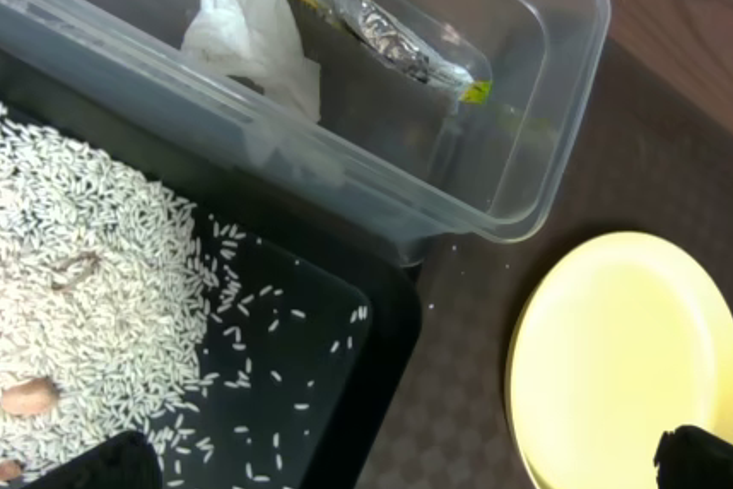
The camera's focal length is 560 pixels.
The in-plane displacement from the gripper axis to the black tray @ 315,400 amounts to 4.4 cm left and 10.9 cm down.
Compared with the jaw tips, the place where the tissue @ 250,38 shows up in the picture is higher.
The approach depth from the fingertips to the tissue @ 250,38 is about 19.8 cm.
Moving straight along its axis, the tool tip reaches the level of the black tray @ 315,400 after 14.5 cm.
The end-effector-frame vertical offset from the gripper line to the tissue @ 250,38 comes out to 5.3 cm up.
